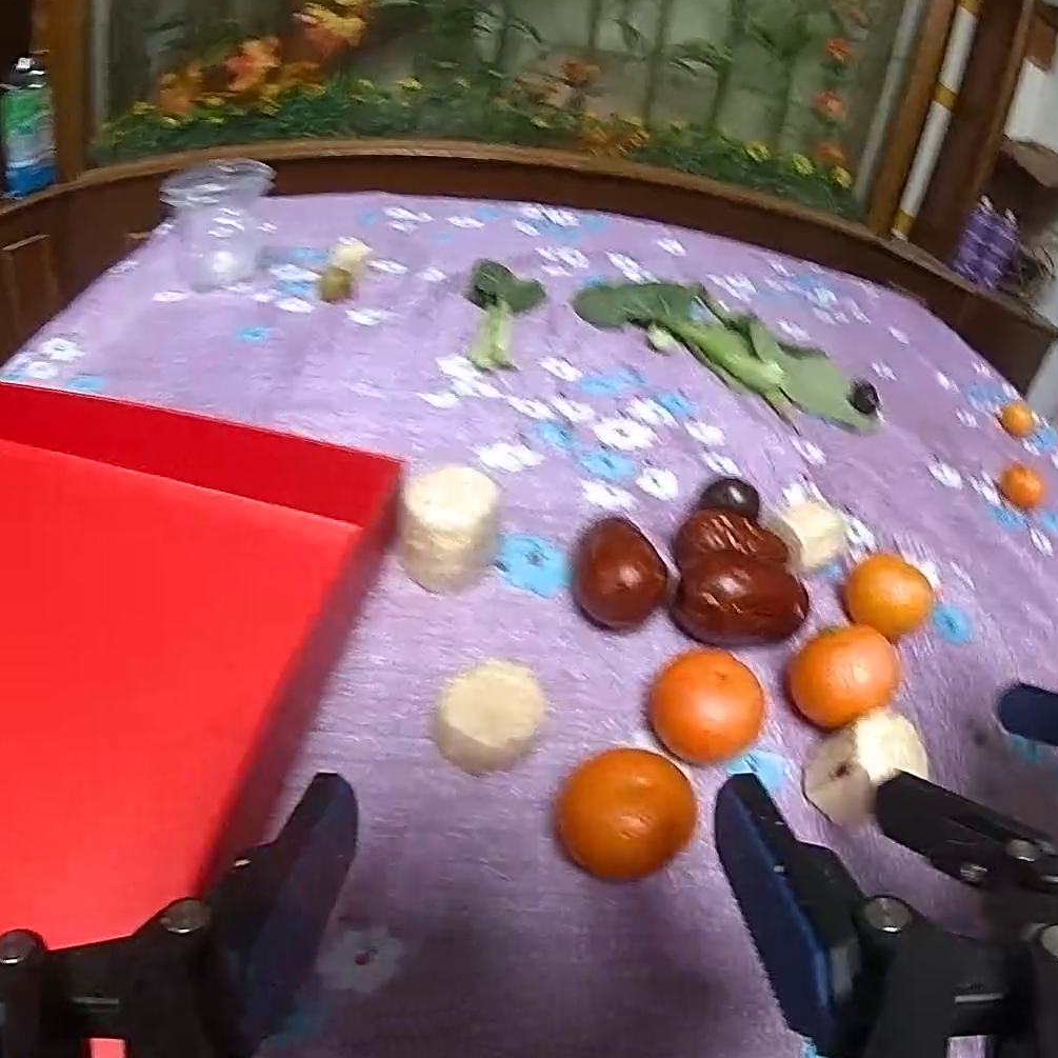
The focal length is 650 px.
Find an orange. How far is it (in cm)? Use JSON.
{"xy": [623, 809], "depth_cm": 14.6}
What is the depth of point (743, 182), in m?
1.13
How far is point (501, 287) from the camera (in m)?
0.39
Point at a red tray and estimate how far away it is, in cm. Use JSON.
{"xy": [39, 666], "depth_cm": 16.2}
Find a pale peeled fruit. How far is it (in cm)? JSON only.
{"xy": [488, 719], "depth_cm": 16.8}
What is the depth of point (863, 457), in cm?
33.6
